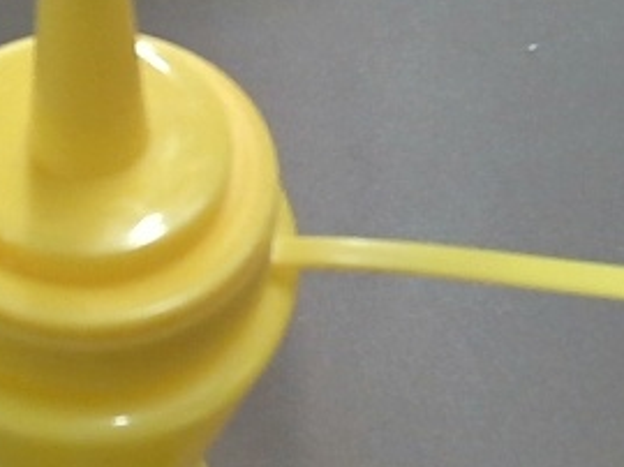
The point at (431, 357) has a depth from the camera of 23.0 cm.
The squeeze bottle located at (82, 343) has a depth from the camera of 8.9 cm.
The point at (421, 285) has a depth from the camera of 23.7 cm.
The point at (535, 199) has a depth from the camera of 24.9 cm.
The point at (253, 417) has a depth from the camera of 22.1 cm.
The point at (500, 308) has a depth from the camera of 23.6 cm.
